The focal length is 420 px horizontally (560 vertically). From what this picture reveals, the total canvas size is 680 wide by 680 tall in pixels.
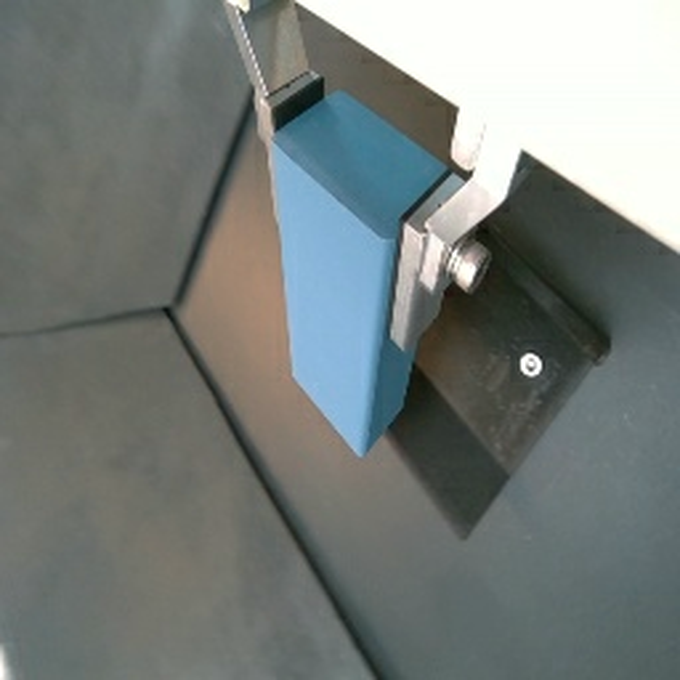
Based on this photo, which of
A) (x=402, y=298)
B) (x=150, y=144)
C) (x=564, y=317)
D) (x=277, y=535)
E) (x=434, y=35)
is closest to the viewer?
(x=434, y=35)

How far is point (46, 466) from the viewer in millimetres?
359

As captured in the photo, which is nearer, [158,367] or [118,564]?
[118,564]

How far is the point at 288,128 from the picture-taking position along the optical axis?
13.2 centimetres

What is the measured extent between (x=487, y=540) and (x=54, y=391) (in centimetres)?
38.6

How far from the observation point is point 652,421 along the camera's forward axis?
20.5cm

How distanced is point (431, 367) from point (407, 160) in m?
0.154

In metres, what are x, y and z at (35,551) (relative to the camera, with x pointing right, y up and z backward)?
(-0.239, -0.128, -0.330)

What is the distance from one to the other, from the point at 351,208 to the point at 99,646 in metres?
0.324

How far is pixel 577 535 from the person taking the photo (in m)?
0.225

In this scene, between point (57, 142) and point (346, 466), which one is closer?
point (346, 466)

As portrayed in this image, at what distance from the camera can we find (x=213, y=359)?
38.6 centimetres

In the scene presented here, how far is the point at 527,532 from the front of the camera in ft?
0.785

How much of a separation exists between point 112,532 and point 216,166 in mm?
245

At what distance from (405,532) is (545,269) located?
15.5 centimetres

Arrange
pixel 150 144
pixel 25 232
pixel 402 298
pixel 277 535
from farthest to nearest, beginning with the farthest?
1. pixel 25 232
2. pixel 150 144
3. pixel 277 535
4. pixel 402 298

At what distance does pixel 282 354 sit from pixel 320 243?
21.2 cm

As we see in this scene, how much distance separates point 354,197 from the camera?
0.116m

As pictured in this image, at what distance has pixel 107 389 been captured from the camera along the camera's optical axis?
1.269 feet

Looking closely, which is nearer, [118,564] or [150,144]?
[118,564]

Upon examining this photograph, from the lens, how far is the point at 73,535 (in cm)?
33.4

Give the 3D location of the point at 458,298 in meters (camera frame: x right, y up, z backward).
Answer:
(0.076, 0.019, -0.251)

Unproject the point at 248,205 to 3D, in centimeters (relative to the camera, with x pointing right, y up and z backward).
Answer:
(-7.2, 8.6, -35.5)
